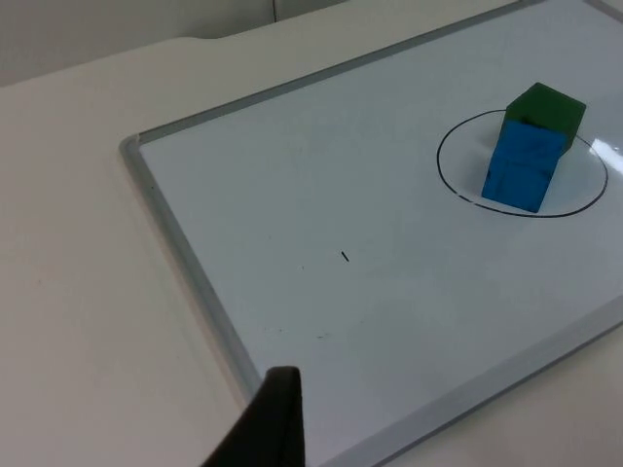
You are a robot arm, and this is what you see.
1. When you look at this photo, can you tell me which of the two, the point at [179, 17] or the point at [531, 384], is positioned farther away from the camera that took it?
point at [179, 17]
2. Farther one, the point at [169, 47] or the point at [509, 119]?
point at [169, 47]
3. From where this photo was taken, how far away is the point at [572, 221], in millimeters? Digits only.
502
